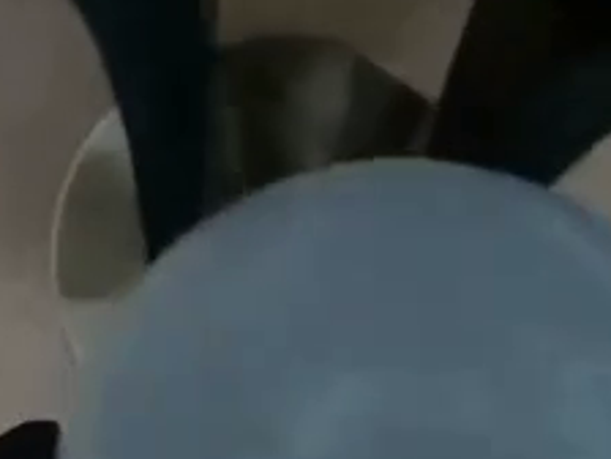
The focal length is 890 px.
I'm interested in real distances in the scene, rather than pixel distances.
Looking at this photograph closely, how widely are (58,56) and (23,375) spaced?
0.073 metres

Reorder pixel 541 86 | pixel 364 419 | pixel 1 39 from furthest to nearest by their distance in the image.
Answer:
pixel 1 39, pixel 541 86, pixel 364 419

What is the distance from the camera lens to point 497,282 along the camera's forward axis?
0.070m

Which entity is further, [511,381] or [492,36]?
[492,36]

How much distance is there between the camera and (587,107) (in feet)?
0.417

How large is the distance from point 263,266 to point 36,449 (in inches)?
1.62

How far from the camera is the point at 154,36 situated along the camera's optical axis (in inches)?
4.78

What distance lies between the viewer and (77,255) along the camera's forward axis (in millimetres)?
200

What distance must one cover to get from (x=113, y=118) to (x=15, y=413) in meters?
0.073

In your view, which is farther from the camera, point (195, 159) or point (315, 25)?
point (315, 25)

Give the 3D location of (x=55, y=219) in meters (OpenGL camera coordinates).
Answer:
(-0.056, 0.002, -0.198)

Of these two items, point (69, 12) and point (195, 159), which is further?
point (69, 12)

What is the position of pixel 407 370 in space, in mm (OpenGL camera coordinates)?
(8, -11, -68)

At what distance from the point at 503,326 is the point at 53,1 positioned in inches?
5.89

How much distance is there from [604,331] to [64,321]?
15.5cm

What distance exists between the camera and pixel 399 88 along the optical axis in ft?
0.647

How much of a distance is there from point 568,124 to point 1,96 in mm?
121

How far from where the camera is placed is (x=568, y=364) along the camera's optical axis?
6.8cm

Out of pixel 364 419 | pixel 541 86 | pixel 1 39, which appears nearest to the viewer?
pixel 364 419

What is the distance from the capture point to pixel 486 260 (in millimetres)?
71

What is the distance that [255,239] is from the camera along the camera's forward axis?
0.075 meters

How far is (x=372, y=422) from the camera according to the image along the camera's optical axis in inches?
2.65

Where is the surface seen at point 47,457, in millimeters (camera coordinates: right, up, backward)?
(-30, -26, -99)
